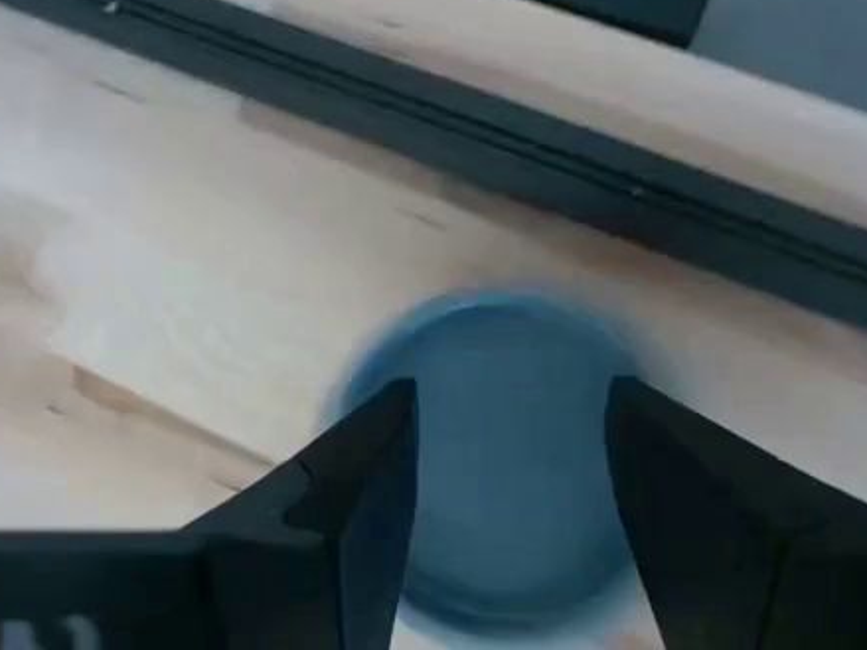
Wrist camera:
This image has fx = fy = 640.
If this image were a map with north pointing up, which of the black frame rail at <607, 157> or the blue-topped can at <494, 455> would lie further north?
the black frame rail

Measuring x from the photo's centre, increasing to the right, is the black frame rail at <607, 157>'s horizontal error negative or positive?
positive

Sliding the black frame rail at <607, 157> straight sideways out of the frame, which way is the longer trip, right or left?
left

